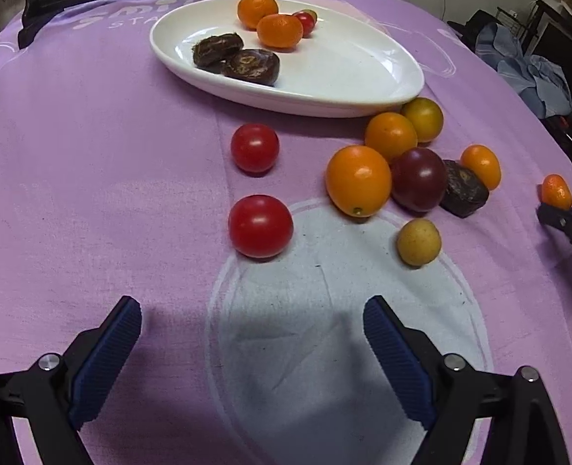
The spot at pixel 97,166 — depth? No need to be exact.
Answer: Roughly 6 inches.
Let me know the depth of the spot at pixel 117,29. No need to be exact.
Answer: Roughly 10 inches.
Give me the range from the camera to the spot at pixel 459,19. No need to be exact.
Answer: Roughly 38 inches.
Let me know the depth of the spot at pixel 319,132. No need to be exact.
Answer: Roughly 8 inches.
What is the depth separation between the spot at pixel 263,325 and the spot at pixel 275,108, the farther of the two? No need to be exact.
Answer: Roughly 2 inches.
